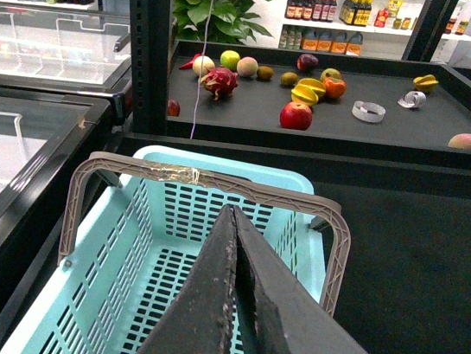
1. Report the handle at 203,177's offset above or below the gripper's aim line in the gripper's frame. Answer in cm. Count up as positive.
-11.8
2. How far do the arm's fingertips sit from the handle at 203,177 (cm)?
22.9
